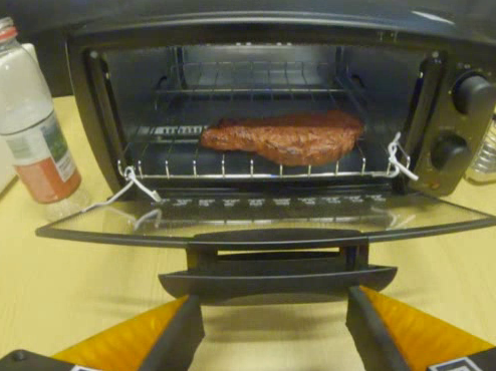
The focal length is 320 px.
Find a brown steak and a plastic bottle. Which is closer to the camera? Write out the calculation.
Brown steak: pixel (300, 138), depth ≈ 32.5 cm
Plastic bottle: pixel (15, 88), depth ≈ 20.4 cm
Comparison: 20.4 < 32.5
Answer: plastic bottle
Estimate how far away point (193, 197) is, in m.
0.308
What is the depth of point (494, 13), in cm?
49.0
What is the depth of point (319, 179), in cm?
31.3
